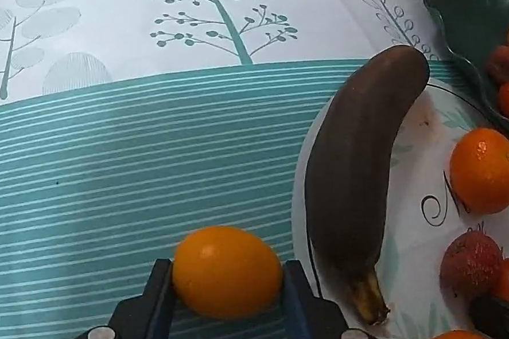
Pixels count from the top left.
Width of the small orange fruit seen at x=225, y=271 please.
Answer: 1.4 inches
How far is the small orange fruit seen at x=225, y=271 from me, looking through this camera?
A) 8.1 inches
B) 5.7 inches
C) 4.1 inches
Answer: C) 4.1 inches
